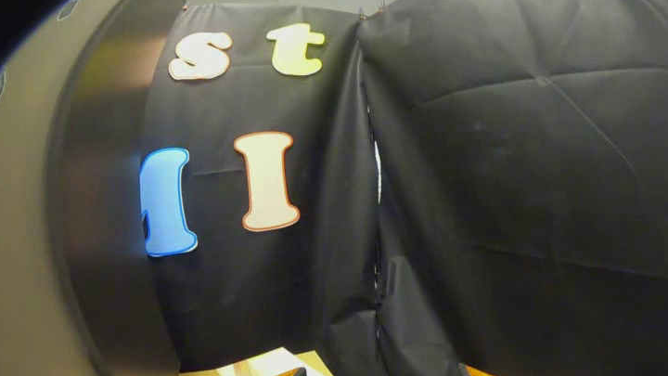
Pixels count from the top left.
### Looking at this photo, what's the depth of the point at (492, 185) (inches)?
Around 19.4 in.

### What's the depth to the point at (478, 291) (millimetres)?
Its depth is about 525 mm.

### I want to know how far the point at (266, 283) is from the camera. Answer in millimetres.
763 mm from the camera.

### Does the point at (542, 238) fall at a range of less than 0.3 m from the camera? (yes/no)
No

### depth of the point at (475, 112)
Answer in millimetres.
518 mm or so.

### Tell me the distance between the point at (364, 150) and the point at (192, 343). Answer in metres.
I'd say 0.787 m.

